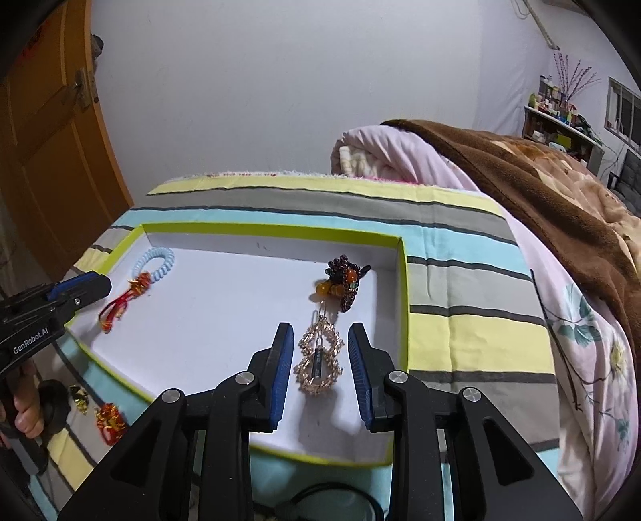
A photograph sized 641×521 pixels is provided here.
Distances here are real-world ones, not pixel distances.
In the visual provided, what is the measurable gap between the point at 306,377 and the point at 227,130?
1217 millimetres

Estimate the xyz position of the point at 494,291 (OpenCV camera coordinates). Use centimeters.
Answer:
(14.5, 1.8, 16.5)

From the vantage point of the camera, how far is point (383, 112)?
3.625 ft

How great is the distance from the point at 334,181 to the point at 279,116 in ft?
3.174

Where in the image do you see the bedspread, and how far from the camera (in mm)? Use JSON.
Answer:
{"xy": [461, 333], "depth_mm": 145}

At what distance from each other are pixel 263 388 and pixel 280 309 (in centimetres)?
10.1

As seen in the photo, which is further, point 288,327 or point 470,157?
point 470,157

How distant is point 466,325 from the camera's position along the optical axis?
14.8 cm

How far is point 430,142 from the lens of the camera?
17.51 inches

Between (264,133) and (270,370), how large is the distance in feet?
4.051

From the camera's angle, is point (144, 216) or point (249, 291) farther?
point (144, 216)

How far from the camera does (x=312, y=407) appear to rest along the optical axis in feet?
0.404

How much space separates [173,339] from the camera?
15.9 cm

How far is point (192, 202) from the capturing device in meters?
0.314

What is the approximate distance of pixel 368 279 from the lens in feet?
0.615

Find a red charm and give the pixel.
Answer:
(108, 421)

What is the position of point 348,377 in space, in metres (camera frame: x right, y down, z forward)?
(0.018, 0.064, 0.135)

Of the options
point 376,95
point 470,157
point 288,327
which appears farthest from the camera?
point 376,95

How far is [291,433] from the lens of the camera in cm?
11.3

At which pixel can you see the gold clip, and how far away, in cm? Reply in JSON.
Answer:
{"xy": [319, 357], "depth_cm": 14.4}
